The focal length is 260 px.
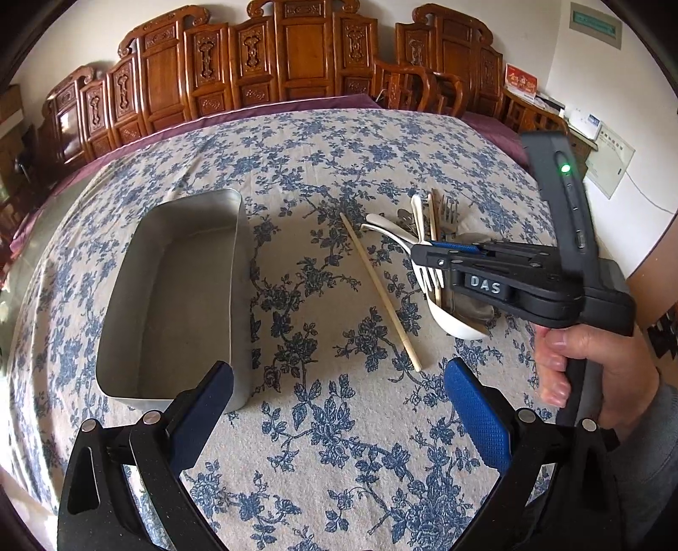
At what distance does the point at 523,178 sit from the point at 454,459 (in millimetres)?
546

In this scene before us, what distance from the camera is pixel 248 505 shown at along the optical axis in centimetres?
12.9

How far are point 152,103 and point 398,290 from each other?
4.768ft

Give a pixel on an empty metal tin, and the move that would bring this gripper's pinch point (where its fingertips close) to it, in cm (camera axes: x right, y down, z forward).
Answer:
[178,292], offset (-16.3, -3.1, 9.9)

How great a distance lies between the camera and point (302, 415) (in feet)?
0.570

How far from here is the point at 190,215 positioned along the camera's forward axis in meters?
0.253

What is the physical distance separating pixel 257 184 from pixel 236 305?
23.1 cm

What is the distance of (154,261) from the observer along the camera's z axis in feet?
0.790

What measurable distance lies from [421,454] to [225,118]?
4.020 feet

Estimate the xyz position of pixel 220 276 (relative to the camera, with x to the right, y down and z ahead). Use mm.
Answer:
(-117, -12, 242)

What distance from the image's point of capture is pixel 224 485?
0.446 feet

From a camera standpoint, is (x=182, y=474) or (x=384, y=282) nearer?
(x=182, y=474)

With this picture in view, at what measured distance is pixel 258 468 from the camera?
0.147 metres

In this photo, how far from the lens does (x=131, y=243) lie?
0.197 meters

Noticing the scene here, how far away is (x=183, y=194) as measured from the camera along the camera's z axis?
33.1cm

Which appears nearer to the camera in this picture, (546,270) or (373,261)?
(546,270)

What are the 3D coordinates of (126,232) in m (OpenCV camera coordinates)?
(-0.315, -0.084, 0.286)

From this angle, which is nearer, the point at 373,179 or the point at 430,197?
the point at 430,197
